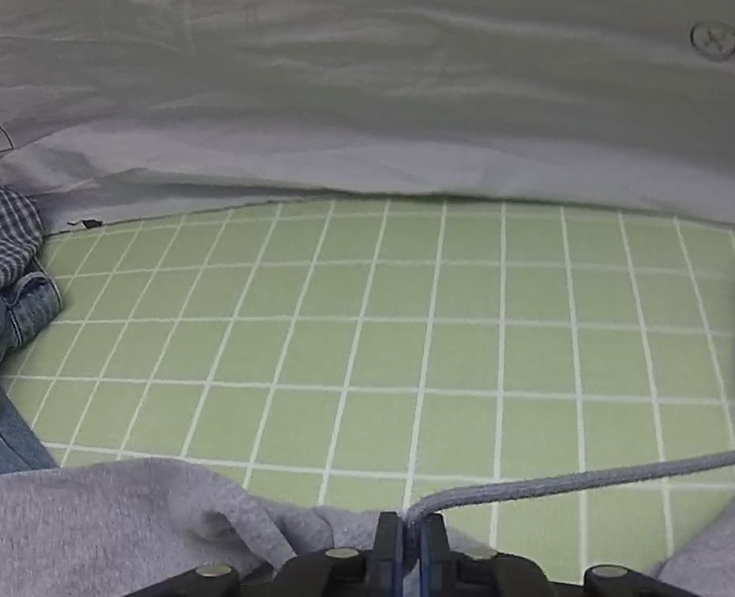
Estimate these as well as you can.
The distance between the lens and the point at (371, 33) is 33 centimetres.
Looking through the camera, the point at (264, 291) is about 35 centimetres away.
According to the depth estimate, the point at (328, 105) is 37 centimetres from the camera.
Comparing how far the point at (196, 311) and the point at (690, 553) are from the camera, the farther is the point at (196, 311).
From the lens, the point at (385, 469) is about 25 centimetres away.
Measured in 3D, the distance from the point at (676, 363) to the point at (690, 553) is 11 centimetres.
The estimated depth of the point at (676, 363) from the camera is 27 centimetres.
